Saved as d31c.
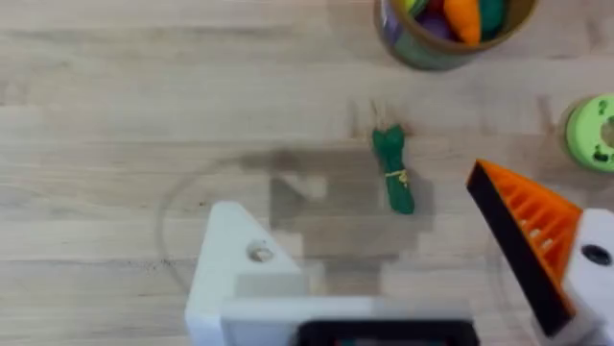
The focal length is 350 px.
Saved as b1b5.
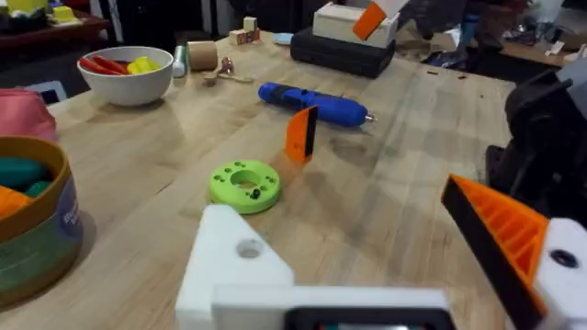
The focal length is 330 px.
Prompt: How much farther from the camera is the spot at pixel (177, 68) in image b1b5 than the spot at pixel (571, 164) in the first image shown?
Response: 28 cm

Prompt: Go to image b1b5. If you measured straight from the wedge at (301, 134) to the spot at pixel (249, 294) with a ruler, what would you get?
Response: 37 cm

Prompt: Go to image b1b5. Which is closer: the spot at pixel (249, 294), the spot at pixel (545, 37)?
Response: the spot at pixel (249, 294)

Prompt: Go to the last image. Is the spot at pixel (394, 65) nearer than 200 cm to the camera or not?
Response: yep

